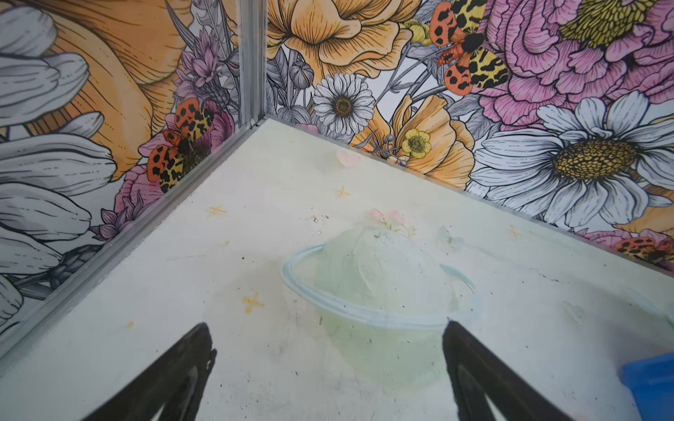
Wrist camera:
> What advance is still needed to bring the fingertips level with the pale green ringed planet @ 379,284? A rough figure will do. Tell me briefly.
17 cm ahead.
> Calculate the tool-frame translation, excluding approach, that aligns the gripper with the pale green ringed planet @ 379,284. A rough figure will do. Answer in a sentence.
It's 7 cm right and 14 cm down.
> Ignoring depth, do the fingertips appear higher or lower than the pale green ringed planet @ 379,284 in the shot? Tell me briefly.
The fingertips are lower in the shot.
